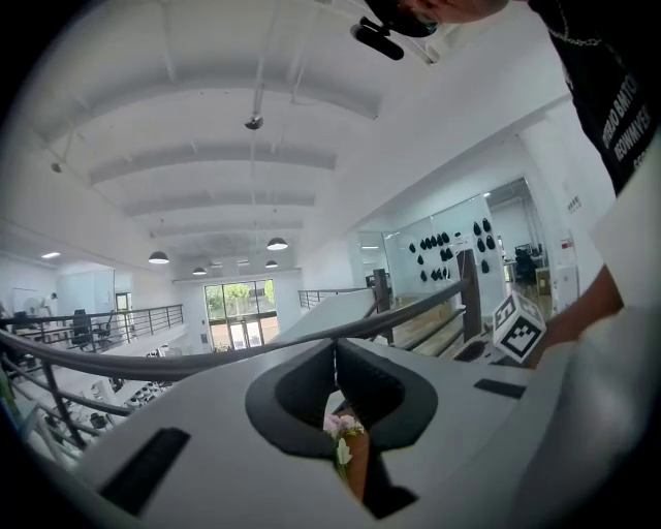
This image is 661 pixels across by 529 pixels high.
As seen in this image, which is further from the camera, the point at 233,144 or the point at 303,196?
the point at 303,196

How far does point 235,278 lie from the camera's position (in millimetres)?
5645

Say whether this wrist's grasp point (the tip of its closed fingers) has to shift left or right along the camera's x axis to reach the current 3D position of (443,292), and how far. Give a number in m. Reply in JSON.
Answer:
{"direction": "right", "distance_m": 0.723}

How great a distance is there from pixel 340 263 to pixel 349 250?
0.49 m

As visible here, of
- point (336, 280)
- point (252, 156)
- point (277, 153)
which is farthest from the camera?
point (336, 280)

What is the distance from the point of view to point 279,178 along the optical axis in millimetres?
3226

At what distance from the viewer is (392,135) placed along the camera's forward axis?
1666mm

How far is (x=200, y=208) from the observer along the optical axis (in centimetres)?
305.2

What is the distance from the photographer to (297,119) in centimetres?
188.0

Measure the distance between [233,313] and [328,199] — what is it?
5.83 meters

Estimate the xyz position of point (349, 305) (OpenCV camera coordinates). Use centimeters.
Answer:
(24.6, 58.0, 209.0)

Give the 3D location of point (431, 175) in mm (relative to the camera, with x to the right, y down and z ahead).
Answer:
(1088, -965, 1403)

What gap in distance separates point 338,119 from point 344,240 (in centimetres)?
236.3

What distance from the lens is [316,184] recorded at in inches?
148.08

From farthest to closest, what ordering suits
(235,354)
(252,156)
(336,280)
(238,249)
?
(238,249), (336,280), (252,156), (235,354)

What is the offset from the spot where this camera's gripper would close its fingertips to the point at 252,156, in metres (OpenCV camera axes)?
(-1.133, -1.573, 1.713)

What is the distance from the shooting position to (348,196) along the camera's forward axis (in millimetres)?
2817

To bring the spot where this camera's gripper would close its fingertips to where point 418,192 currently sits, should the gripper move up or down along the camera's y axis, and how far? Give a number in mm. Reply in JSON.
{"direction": "up", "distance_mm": 998}

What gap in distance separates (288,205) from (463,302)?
422.6cm

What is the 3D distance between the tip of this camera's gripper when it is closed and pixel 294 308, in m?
6.64

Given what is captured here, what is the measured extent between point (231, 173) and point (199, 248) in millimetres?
3818

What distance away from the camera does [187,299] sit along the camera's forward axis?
207.37 inches

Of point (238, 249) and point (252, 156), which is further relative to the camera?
point (238, 249)

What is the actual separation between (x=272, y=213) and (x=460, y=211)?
484.5 centimetres

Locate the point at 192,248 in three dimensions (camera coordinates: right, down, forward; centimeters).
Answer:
(-516.9, -54.7, 465.7)

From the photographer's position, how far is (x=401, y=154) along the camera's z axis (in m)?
1.63

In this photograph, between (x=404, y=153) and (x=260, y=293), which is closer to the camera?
(x=404, y=153)
